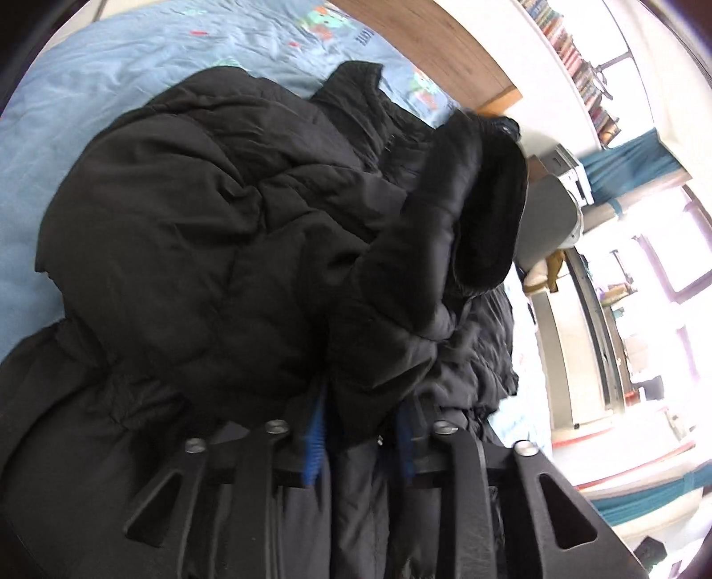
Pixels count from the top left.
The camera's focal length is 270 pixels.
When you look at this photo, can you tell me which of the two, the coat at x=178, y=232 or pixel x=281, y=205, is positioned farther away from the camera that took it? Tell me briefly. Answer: Pixel x=281, y=205 lies farther out.
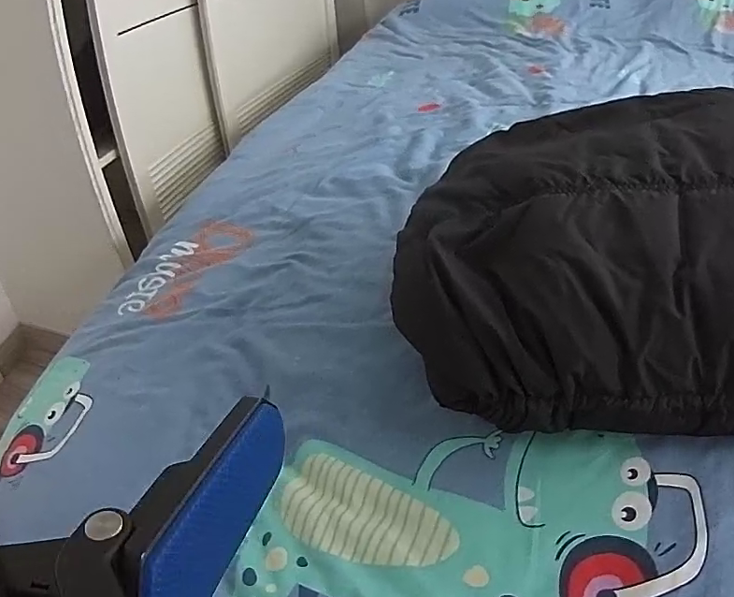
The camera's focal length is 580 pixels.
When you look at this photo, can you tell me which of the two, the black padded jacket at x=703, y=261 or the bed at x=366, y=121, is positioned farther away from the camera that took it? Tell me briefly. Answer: The bed lies farther out.
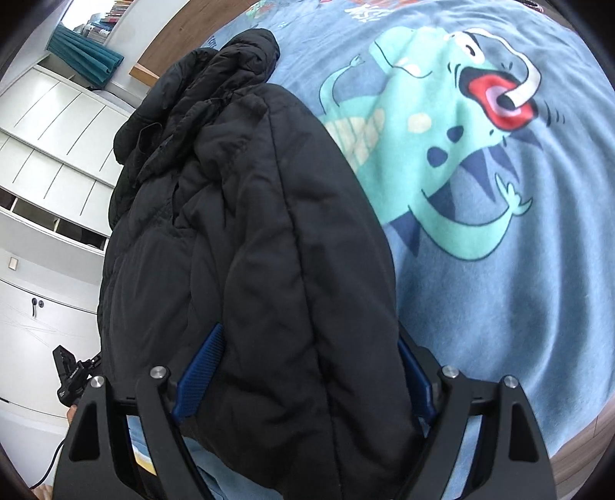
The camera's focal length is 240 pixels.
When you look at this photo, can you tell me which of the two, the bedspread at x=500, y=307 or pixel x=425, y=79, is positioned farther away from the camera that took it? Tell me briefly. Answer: Pixel x=425, y=79 lies farther out.
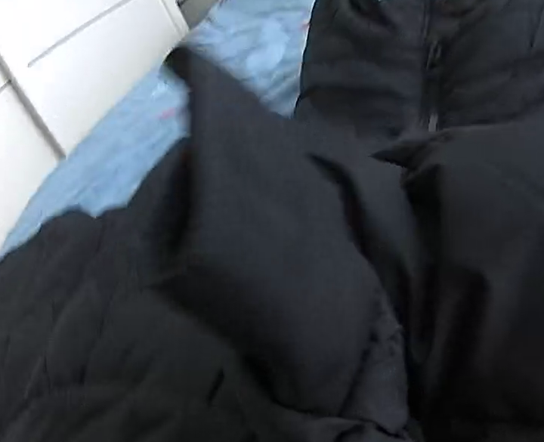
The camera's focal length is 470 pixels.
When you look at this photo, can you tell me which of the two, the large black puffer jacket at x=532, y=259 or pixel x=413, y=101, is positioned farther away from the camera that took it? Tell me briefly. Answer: Pixel x=413, y=101 lies farther out.
